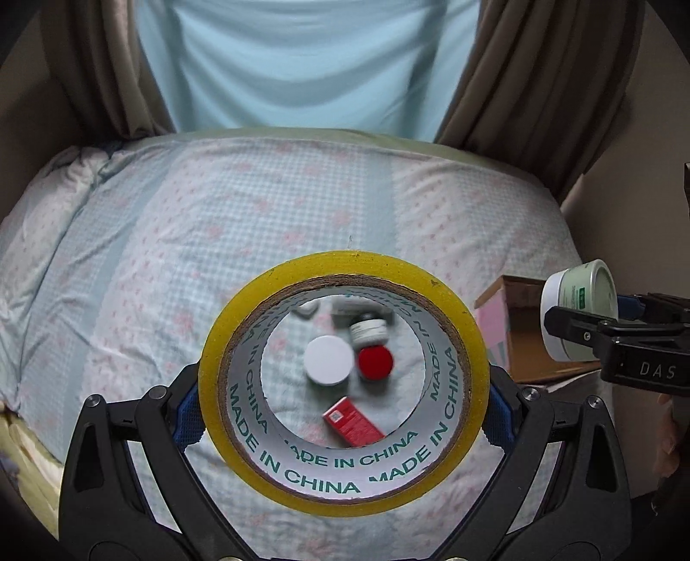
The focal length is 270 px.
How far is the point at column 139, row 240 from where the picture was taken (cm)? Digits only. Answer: 46.6
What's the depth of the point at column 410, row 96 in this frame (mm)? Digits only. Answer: 805
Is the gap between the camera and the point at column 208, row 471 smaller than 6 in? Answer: no
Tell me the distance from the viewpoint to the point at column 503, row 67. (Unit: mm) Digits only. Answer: 492
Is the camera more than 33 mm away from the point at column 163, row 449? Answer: yes
